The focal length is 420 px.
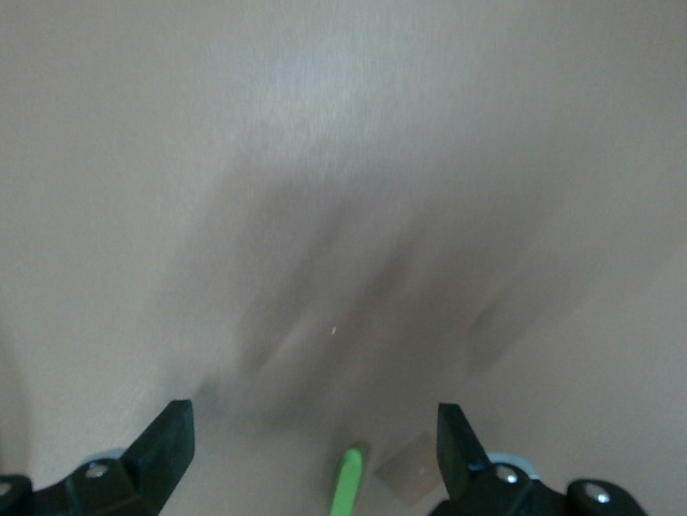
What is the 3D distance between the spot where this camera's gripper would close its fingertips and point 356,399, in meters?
0.02

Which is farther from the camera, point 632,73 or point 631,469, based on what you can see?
point 631,469

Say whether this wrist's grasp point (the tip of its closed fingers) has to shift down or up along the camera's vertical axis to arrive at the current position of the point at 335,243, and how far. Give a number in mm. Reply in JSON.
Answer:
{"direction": "up", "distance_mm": 66}

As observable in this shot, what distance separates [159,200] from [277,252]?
1.96 inches

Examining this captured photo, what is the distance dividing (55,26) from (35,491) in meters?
0.15

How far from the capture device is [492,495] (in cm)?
9.7

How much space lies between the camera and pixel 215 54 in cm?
15.2

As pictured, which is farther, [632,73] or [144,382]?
[144,382]

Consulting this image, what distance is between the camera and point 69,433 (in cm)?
17.6

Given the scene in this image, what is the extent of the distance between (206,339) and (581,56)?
0.587ft

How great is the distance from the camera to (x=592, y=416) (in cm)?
17.1

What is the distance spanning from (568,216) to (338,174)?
9.0cm

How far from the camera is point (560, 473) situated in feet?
0.57

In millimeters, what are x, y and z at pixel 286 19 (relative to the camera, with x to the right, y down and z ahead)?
(-22, -87, 150)

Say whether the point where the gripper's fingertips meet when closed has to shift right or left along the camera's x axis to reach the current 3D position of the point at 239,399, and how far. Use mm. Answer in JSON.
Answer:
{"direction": "left", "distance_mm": 33}

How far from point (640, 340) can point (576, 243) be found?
0.05 m

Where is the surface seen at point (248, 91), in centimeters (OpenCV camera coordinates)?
(-3.6, -6.2, 15.4)

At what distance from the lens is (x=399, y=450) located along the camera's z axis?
6.88 inches

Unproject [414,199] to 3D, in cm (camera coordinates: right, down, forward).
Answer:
(2.6, -2.3, 15.9)

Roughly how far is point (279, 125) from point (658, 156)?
0.470ft

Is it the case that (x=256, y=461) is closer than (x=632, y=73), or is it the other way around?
(x=632, y=73)

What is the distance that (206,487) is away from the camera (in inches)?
7.04

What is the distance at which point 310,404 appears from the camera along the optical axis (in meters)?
0.17

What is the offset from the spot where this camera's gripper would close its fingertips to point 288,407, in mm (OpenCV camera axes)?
(-13, 2, 9)

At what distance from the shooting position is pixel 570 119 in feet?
0.50
